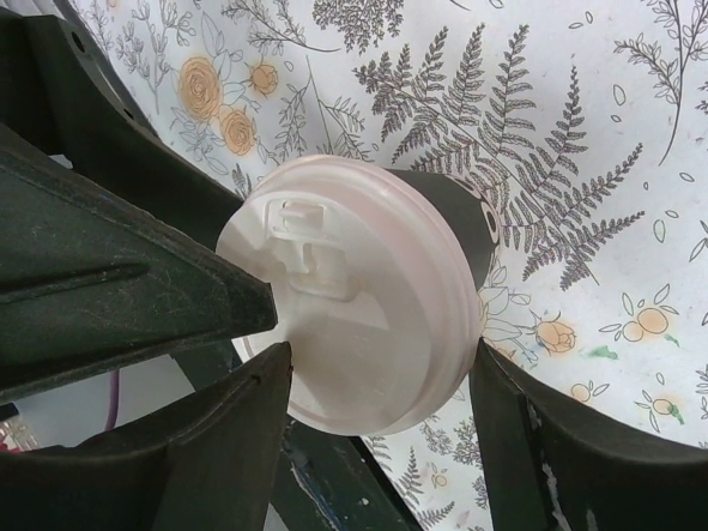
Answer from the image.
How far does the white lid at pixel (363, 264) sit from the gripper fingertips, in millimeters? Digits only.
35
